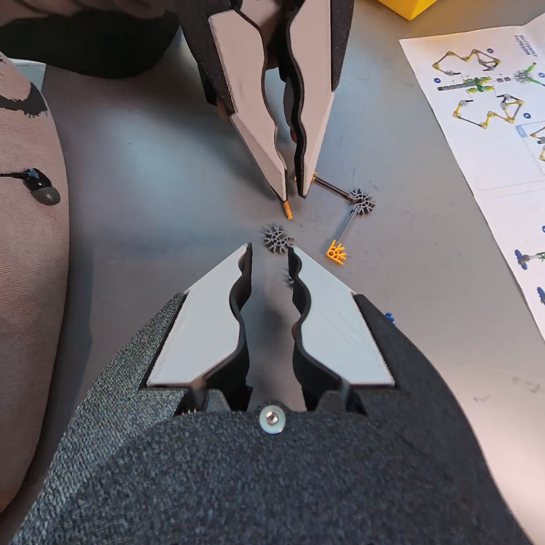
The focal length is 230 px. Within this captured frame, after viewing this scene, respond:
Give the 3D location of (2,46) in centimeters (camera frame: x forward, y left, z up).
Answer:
(20.7, 24.4, 20.4)

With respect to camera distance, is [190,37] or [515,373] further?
[515,373]

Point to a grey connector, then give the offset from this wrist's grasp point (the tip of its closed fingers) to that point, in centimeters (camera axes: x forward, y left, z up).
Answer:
(277,242), offset (2.0, -0.4, 0.8)

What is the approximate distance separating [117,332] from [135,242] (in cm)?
6.5

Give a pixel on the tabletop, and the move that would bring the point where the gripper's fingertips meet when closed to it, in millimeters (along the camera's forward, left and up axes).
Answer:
[147,176], offset (33, 101, 63)

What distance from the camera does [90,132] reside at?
19.4 centimetres

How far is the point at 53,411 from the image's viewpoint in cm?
14.0

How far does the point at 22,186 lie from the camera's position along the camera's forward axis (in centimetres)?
13.7

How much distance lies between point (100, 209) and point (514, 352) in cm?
31.9

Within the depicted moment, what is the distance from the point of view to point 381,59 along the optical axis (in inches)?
9.06

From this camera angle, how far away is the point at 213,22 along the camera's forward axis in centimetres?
11.4

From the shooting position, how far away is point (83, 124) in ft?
0.645

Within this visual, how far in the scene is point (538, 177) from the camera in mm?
198

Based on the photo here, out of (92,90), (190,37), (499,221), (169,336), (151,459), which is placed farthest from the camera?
(92,90)

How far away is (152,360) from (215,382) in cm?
2.1

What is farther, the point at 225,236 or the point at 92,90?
the point at 92,90

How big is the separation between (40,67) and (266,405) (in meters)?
0.351

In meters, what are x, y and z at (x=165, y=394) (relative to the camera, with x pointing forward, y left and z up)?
(0.060, 0.028, -0.032)

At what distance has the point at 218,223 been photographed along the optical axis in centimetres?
17.7
